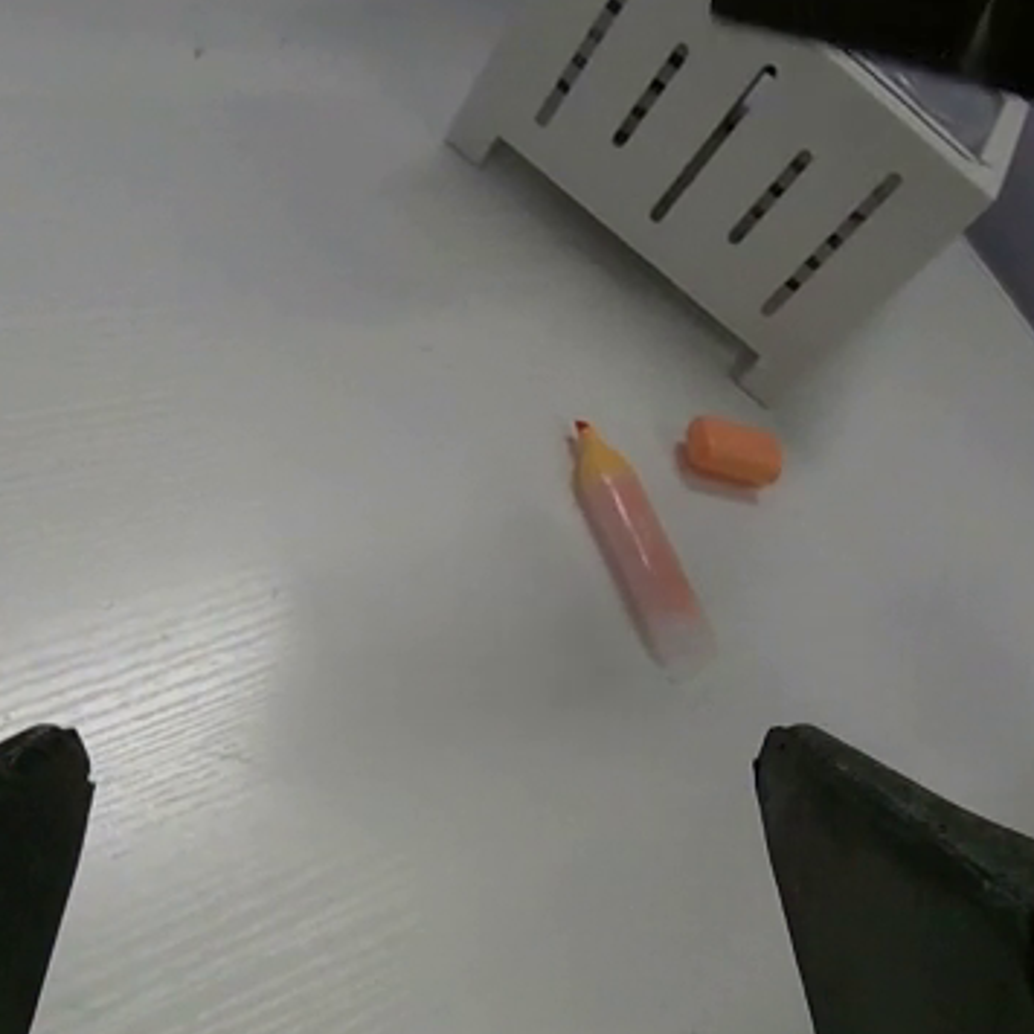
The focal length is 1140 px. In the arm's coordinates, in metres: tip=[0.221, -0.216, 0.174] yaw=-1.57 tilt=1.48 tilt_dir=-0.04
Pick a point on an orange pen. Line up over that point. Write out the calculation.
Orange pen: at (614, 503)
Where the gripper would land: (145, 1031)
Gap right in the picture ≈ 0.139 m
Gap up in the picture ≈ 0.200 m
Picture right, in the arm's axes = (cos(yaw), sin(yaw)) = (cos(-1.57), sin(-1.57)) = (0.001, -1.000)
Picture up, in the arm's axes = (-sin(yaw), cos(yaw)) = (1.000, 0.001)
Move = gap right × picture right + gap up × picture up = 0.139 × (0.001, -1.000) + 0.200 × (1.000, 0.001) = (0.200, -0.139) m
Goal = tip + move = (0.221, -0.216) + (0.200, -0.139) = (0.421, -0.355) m
Length of the move = √(0.200² + (-0.139)²) = 0.244 m
Lined up before moving (within 0.02 m)? 0.244 ≥ 0.02, so no
